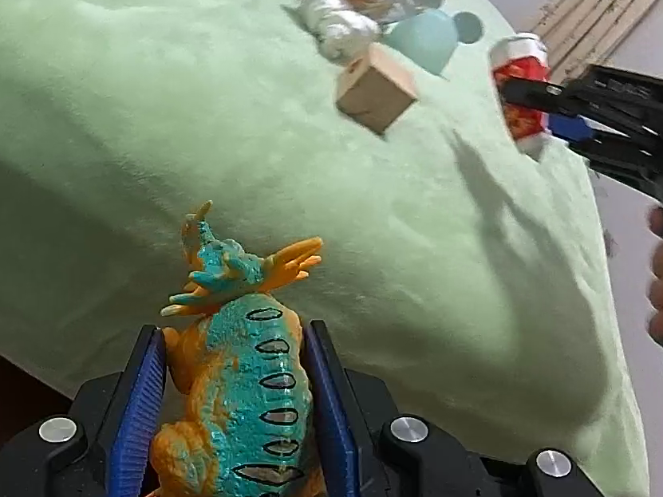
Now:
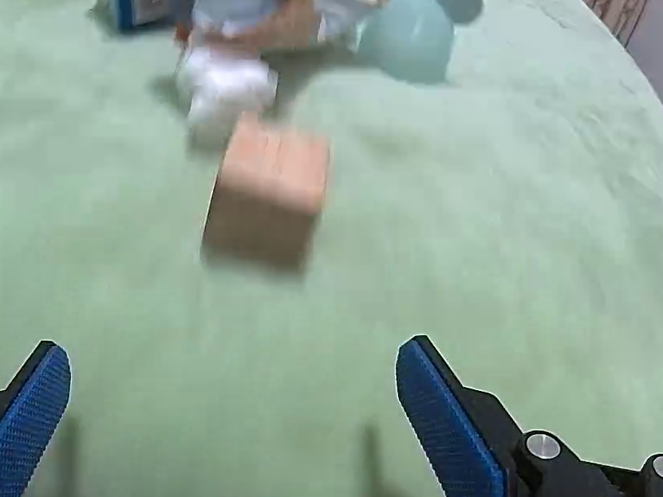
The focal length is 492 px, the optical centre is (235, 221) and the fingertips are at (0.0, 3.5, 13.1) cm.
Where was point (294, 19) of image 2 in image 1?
[386, 2]
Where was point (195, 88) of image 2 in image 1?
[328, 18]
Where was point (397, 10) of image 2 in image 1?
[426, 19]
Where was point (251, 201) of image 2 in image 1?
[388, 83]
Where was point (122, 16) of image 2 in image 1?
out of view
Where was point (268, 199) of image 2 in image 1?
[396, 86]
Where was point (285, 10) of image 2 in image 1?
out of view
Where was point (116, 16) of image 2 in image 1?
out of view
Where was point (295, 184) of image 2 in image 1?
[404, 84]
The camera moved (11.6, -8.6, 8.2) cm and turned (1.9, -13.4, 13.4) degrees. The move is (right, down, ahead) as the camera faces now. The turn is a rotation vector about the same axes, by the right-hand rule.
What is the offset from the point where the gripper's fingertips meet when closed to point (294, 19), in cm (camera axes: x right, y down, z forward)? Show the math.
Same point in image 1: (386, 2)
Lens distortion: too large to triangulate
Estimated depth ≈ 21.2 cm
Right of the camera ≈ 2.7 cm
Down from the camera ≈ -9.3 cm
From the fingertips = (right, down, depth) - fingertips = (2.7, -9.3, 21.2) - (0.0, 3.5, 13.1) = (2.7, -12.8, 8.1) cm
Would the fingertips close on that exact spot? no
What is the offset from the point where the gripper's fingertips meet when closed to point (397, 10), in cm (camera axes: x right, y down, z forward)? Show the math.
Same point in image 1: (426, 19)
Lens distortion: too large to triangulate
Estimated depth ≈ 27.2 cm
Right of the camera ≈ 10.0 cm
Down from the camera ≈ -13.0 cm
From the fingertips = (right, down, depth) - fingertips = (10.0, -13.0, 27.2) - (0.0, 3.5, 13.1) = (10.0, -16.5, 14.1) cm
Would the fingertips close on that exact spot? no
